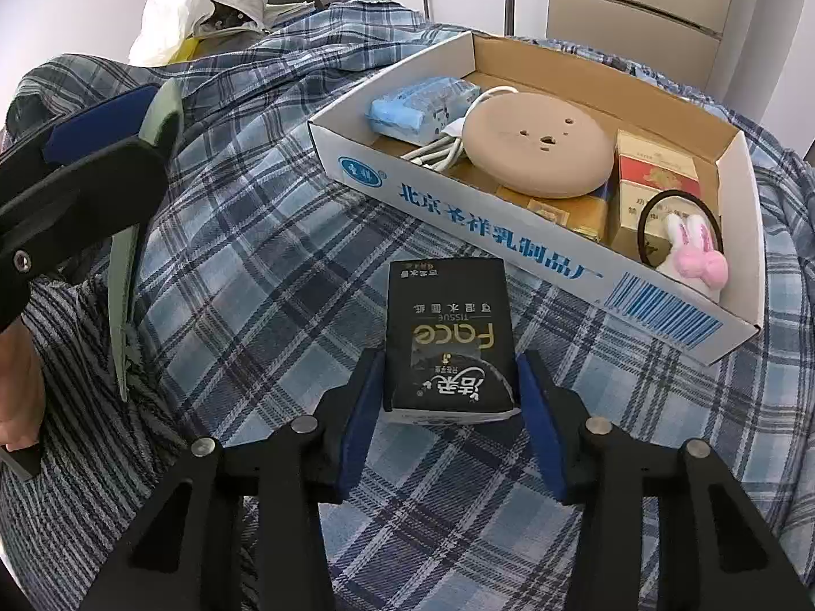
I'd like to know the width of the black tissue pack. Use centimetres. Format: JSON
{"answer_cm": 4.6}
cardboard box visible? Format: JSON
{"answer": true}
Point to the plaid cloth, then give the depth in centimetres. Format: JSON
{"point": [264, 257], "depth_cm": 17.2}
